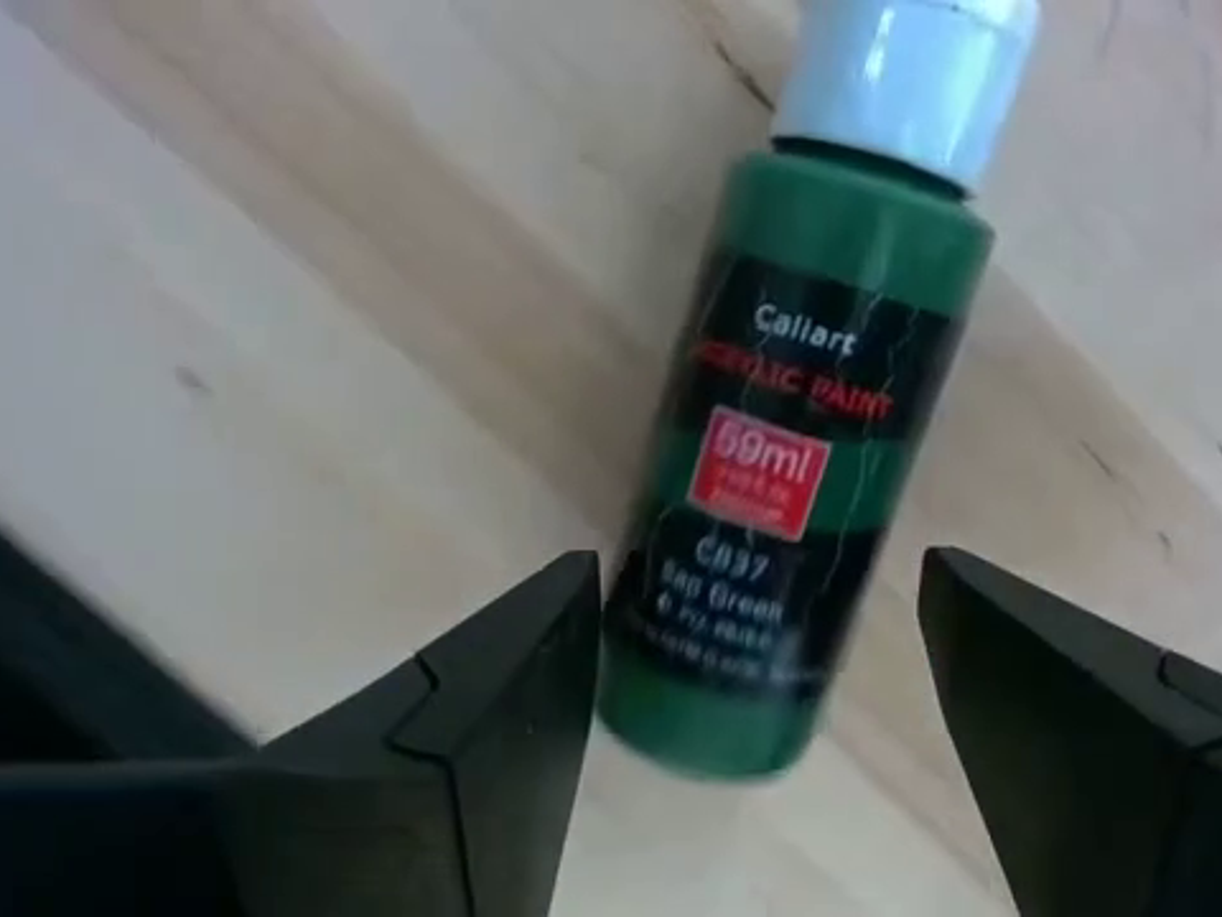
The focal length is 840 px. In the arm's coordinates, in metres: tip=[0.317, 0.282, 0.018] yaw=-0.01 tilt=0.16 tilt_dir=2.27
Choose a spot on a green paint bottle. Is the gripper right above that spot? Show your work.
Green paint bottle: at (849, 250)
Going straight down, the gripper lands at: (784, 593)
Gap right in the picture ≈ 0.006 m
Gap up in the picture ≈ 0.044 m
Picture right, in the arm's axes = (cos(yaw), sin(yaw)) = (cos(-0.01), sin(-0.01)) = (1.000, -0.010)
Picture up, in the arm's axes = (-sin(yaw), cos(yaw)) = (0.010, 1.000)
Move = gap right * picture right + gap up * picture up = 0.006 * (1.000, -0.010) + 0.044 * (0.010, 1.000) = (0.006, 0.044) m
Goal = tip + move = (0.317, 0.282) + (0.006, 0.044) = (0.323, 0.326) m
Distance to move = sqrt(0.006^2 + 0.044^2) = 0.044 m
Lined up (within 0.02 m)? 0.044 >= 0.02, so no
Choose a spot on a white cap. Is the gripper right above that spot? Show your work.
White cap: at (899, 87)
Going straight down, the gripper lands at: (784, 593)
Gap right in the picture ≈ 0.011 m
Gap up in the picture ≈ 0.061 m
Picture right, in the arm's axes = (cos(yaw), sin(yaw)) = (cos(-0.01), sin(-0.01)) = (1.000, -0.010)
Picture up, in the arm's axes = (-sin(yaw), cos(yaw)) = (0.010, 1.000)
Move = gap right * picture right + gap up * picture up = 0.011 * (1.000, -0.010) + 0.061 * (0.010, 1.000) = (0.012, 0.061) m
Goal = tip + move = (0.317, 0.282) + (0.012, 0.061) = (0.329, 0.343) m
Distance to move = sqrt(0.012^2 + 0.061^2) = 0.062 m
Lined up (within 0.02 m)? 0.062 >= 0.02, so no
